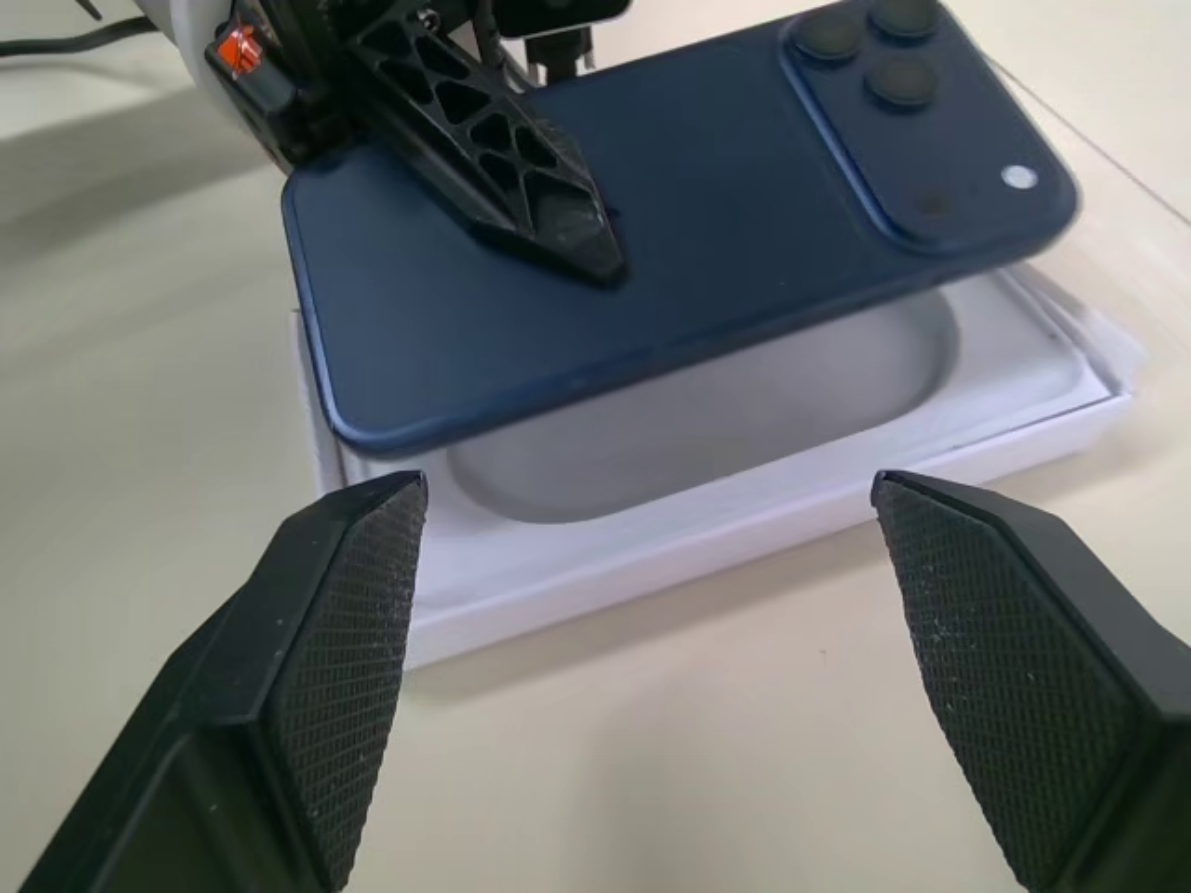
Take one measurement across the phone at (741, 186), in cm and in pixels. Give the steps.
Real size ≈ 14.8 cm
Edge pixels: (307, 326), (1010, 100)
Size in the image = √((1010 − 307)² + (326 − 100)²) = 738 px
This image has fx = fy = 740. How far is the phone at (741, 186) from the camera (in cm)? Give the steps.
Depth = focal length × real size / size in the image = 740 × 14.8 / 738 = 14.8 cm
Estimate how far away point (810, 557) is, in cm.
16.5
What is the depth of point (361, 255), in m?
0.14
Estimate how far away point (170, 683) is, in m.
0.06
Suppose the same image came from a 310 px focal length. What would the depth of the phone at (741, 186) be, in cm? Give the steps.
Depth = focal length × real size / size in the image = 310 × 14.8 / 738 = 6.2 cm
